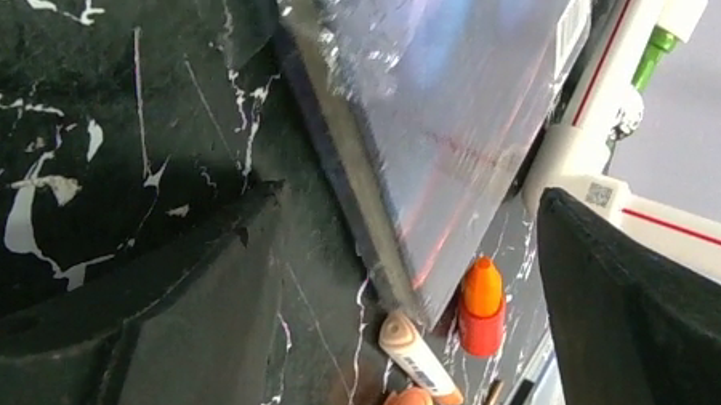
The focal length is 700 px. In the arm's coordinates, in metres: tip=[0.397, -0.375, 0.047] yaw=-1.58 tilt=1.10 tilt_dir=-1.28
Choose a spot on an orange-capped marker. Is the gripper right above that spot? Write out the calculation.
Orange-capped marker: pixel (481, 311)
Going straight down, the gripper lands at: (347, 178)
Gap right in the picture: about 0.089 m
Gap up in the picture: about -0.139 m
Picture right, in the arm's axes = (cos(yaw), sin(yaw)) = (cos(-1.58), sin(-1.58)) = (-0.009, -1.000)
Picture up, in the arm's axes = (-sin(yaw), cos(yaw)) = (1.000, -0.009)
Move = gap right * picture right + gap up * picture up = 0.089 * (-0.009, -1.000) + (-0.139) * (1.000, -0.009) = (-0.140, -0.088) m
New position = tip + move = (0.397, -0.375) + (-0.140, -0.088) = (0.257, -0.463) m
Length of the move = sqrt((-0.140)^2 + (-0.088)^2) = 0.165 m
Lined up (within 0.02 m)? 0.165 >= 0.02, so no
